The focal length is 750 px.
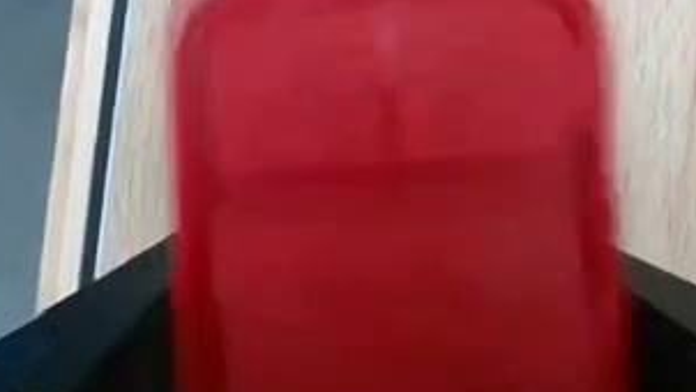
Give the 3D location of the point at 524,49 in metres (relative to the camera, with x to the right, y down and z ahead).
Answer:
(0.018, -0.015, 0.078)

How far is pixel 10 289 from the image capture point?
1017 millimetres

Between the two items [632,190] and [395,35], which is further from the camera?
[632,190]

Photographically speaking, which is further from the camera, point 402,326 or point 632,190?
point 632,190

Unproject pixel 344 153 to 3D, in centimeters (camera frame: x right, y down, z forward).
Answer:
(0.0, -0.5, 7.8)

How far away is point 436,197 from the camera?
78mm

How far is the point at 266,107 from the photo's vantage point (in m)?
0.078

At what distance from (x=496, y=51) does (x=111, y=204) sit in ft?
0.355

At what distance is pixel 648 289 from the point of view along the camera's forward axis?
0.085 m

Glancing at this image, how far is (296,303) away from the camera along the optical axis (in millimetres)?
79

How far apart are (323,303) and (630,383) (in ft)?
0.113

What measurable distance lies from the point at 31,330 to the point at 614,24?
0.129 meters

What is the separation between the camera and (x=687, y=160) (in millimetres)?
158

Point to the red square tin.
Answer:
[395, 227]

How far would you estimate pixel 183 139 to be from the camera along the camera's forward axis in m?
0.079

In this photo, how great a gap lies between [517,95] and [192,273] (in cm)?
3.9

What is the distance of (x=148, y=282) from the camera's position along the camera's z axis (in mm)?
86
